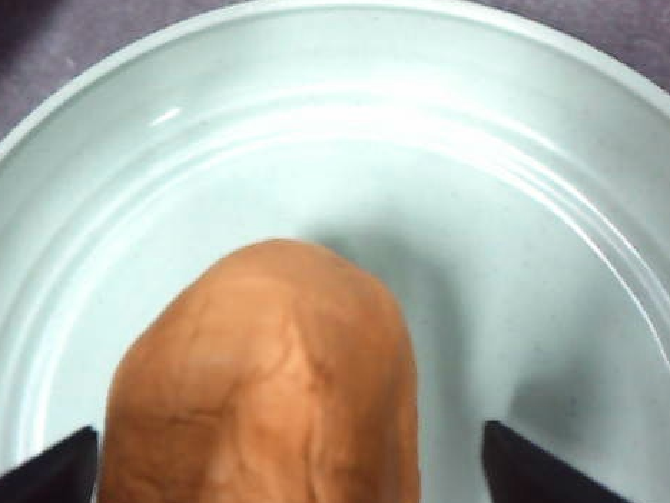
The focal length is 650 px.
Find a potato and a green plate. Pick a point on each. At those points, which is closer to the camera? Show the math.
Potato: at (258, 489), depth ≈ 8.5 cm
Green plate: at (541, 205), depth ≈ 13.9 cm
Comparison: 8.5 < 13.9
Closer to the camera: potato
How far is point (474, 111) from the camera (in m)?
0.140
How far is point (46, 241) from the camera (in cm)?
16.1
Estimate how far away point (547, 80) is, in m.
0.128
